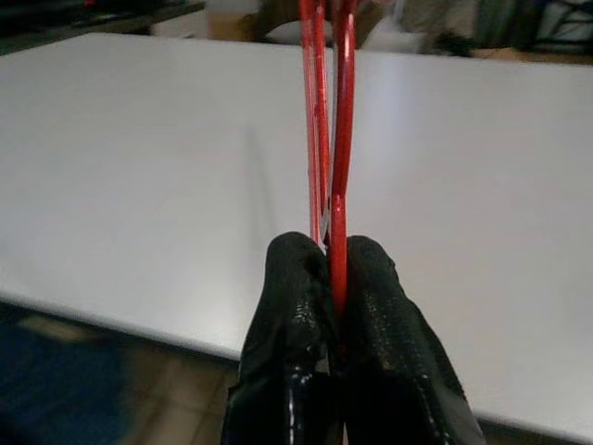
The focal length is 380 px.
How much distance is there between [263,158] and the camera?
33.7 centimetres

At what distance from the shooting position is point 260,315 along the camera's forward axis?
0.064m

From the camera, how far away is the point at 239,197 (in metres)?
0.285

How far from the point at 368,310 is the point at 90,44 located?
103.9cm

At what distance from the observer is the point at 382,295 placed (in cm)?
6.6

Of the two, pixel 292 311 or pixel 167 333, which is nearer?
pixel 292 311

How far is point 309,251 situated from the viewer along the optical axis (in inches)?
3.19

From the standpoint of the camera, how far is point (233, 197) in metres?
0.284

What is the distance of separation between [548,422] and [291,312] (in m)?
0.155

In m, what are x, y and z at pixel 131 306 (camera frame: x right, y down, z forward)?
(-0.087, 0.046, 0.200)

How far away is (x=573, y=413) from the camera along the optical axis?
0.157m

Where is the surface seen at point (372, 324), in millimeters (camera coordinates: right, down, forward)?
(13, 18, 63)

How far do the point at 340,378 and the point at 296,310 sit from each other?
1.4 cm

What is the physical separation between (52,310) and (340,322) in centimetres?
19.6

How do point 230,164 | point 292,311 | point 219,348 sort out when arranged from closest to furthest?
point 292,311 < point 219,348 < point 230,164

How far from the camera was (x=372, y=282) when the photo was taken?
2.67 inches

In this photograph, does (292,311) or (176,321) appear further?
(176,321)
